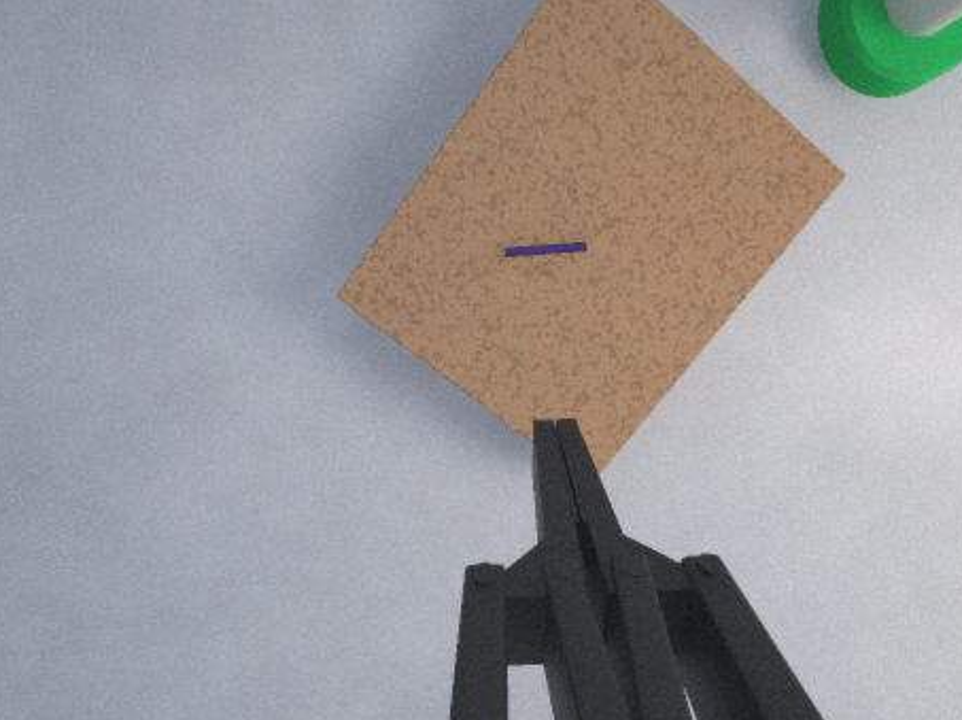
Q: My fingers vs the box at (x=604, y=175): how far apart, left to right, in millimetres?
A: Right by 43 millimetres.
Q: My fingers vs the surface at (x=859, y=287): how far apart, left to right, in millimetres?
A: Right by 222 millimetres.
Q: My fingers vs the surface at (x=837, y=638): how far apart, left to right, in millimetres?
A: Right by 237 millimetres.
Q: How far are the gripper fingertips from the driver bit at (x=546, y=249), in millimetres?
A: Roughly 131 millimetres.
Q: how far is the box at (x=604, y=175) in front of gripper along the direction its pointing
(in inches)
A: Roughly 5.6 inches.
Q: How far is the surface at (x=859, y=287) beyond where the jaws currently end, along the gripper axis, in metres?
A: Roughly 0.162 metres.
